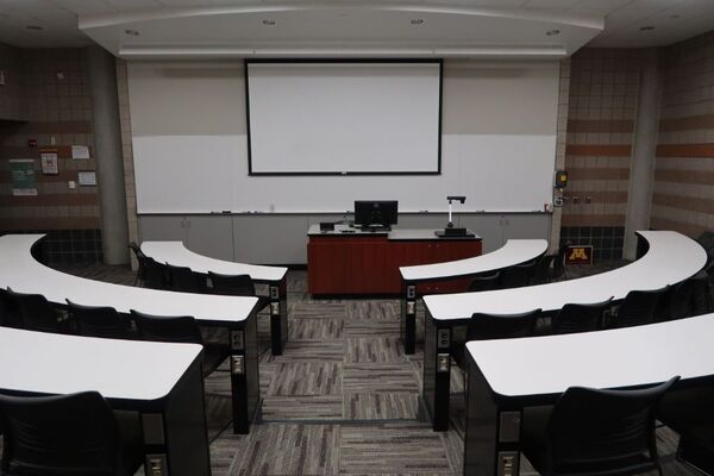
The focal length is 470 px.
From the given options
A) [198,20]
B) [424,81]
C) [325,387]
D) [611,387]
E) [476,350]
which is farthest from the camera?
[424,81]

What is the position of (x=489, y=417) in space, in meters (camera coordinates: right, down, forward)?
(0.52, 0.71, 1.85)

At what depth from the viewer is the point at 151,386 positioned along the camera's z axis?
1805mm

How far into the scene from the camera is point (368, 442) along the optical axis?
9.11 feet

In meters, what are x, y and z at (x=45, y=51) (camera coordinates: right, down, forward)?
(-4.63, -2.77, 6.98)

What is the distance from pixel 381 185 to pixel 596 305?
179 inches

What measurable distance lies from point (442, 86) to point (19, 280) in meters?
5.59

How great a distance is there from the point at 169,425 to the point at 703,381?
6.88 feet

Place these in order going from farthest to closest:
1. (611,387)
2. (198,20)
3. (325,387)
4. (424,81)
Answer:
(424,81) → (198,20) → (325,387) → (611,387)

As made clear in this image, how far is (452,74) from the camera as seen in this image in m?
6.80

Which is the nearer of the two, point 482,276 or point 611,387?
point 611,387

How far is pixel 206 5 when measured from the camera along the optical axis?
4.98 m

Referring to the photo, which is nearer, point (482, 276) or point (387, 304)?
point (482, 276)

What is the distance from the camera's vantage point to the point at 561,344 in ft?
7.05

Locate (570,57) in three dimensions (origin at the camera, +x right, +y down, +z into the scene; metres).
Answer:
(3.18, -2.69, 6.98)

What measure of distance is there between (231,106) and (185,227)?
1.92 metres

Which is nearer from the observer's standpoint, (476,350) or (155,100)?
(476,350)

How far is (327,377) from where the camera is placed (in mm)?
3637

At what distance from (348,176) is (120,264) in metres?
3.84

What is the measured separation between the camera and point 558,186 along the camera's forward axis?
7.00 meters

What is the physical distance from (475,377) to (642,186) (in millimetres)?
6928

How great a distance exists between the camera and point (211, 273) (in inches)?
152

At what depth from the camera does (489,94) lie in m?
6.89
